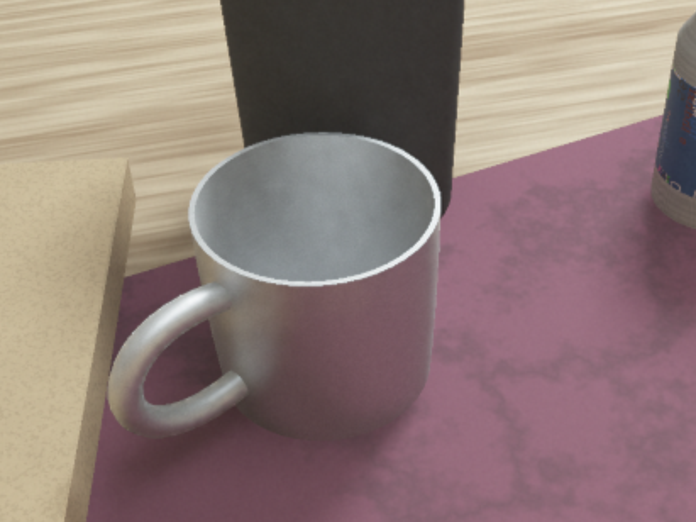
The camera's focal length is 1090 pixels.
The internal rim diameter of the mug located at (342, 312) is 75 mm.
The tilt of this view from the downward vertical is 50 deg.
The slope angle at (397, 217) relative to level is 88 deg.
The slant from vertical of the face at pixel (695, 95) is 0 deg.
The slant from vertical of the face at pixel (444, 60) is 2 deg.
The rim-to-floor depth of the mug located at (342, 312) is 67 mm.
